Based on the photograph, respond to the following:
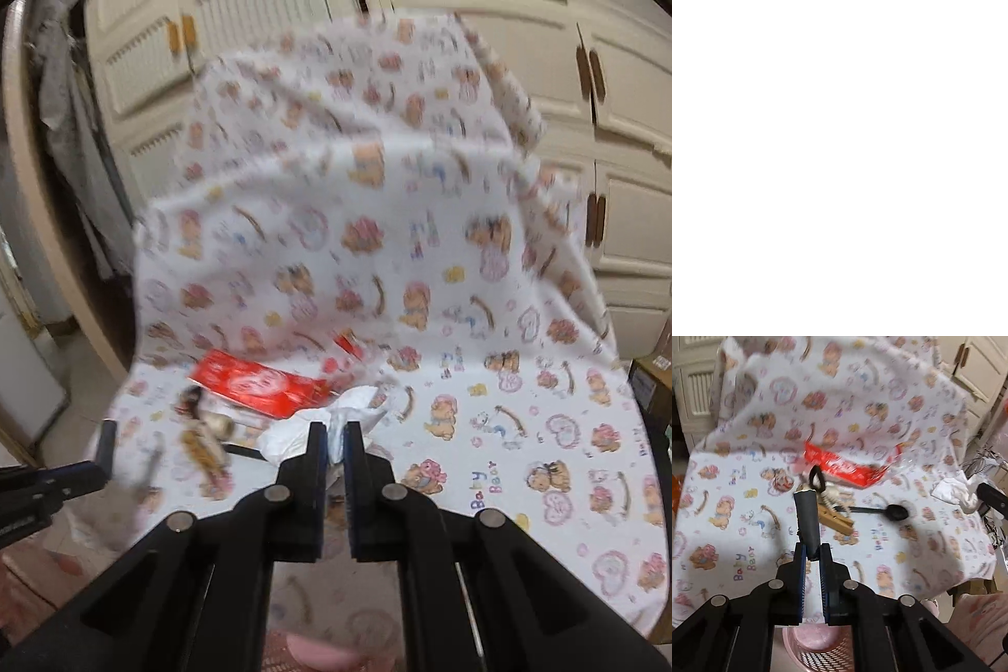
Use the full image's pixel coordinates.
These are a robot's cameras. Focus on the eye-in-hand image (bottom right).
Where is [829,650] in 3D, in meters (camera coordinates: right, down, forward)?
(-0.009, 0.447, 0.439)

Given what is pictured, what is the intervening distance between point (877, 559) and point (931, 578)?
91 millimetres

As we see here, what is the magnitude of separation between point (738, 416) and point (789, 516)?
14.3cm

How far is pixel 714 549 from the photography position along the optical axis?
16.2 centimetres

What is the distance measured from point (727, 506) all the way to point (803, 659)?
38.4cm

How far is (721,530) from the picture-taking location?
0.580 ft

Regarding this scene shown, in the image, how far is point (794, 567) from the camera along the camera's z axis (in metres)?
0.091

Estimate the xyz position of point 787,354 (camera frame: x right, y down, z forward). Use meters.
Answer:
(-0.052, -0.171, 0.155)

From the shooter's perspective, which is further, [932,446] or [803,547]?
[932,446]

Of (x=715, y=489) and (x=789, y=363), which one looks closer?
(x=789, y=363)

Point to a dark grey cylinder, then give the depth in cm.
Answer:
(807, 519), 12.5 cm

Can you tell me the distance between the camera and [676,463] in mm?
679

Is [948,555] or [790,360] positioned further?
[948,555]

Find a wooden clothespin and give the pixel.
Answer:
(835, 521)

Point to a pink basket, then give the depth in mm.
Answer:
[820,655], 404 mm

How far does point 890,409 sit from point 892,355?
87 mm

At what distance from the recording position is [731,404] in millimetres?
226

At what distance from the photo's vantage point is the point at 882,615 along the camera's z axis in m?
0.061

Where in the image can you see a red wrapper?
(841, 467)

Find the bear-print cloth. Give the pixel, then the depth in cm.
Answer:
(738, 522), 19.1 cm

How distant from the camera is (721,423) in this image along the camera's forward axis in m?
0.253

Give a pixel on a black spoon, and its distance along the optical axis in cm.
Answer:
(886,511), 26.7 cm

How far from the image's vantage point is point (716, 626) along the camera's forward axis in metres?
0.045
